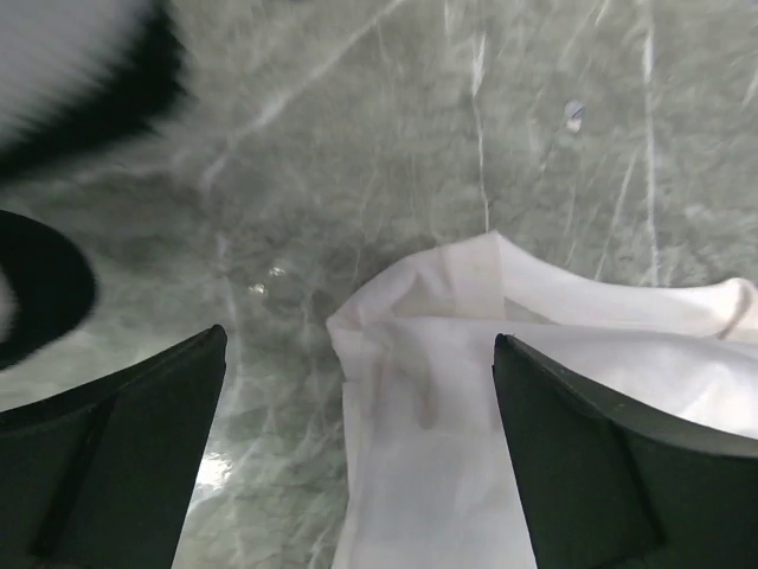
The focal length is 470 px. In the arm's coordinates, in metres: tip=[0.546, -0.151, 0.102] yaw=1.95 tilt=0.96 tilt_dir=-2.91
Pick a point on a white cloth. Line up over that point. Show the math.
White cloth: at (435, 504)
Spot straight below the gripper: (335, 334)
Error right in the image ≈ 0.041 m
Error up in the image ≈ -0.071 m
Image right, in the arm's axes = (cos(yaw), sin(yaw)) = (cos(1.95), sin(1.95)) = (-0.370, 0.929)
Image up, in the arm's axes = (-sin(yaw), cos(yaw)) = (-0.929, -0.370)
Move = error right × image right + error up × image up = 0.041 × (-0.370, 0.929) + (-0.071) × (-0.929, -0.370) = (0.051, 0.064) m
New position = tip + move = (0.546, -0.151) + (0.051, 0.064) = (0.597, -0.087) m
Distance to move = √(0.051² + 0.064²) = 0.082 m
Lined up before the move (within 0.02 m)? 0.082 ≥ 0.02, so no
